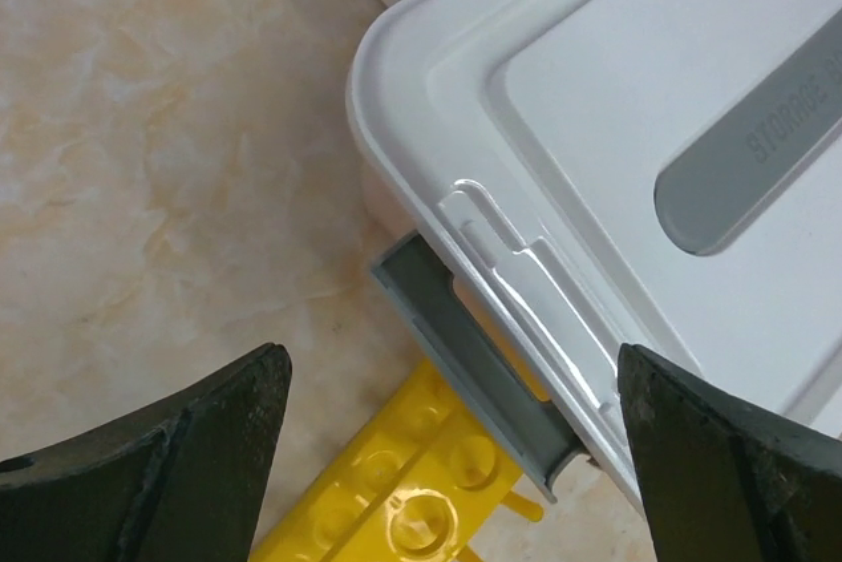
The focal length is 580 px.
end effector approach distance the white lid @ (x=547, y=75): 0.082 metres
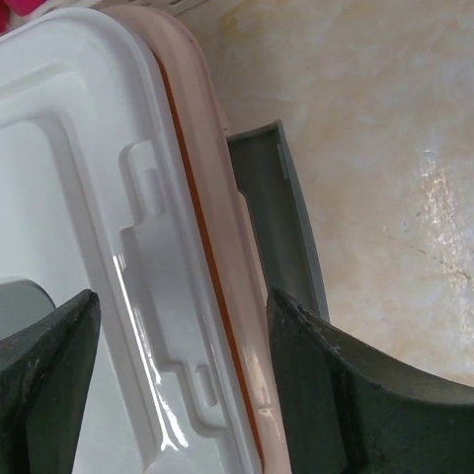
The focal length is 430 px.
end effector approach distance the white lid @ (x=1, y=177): 0.045 metres
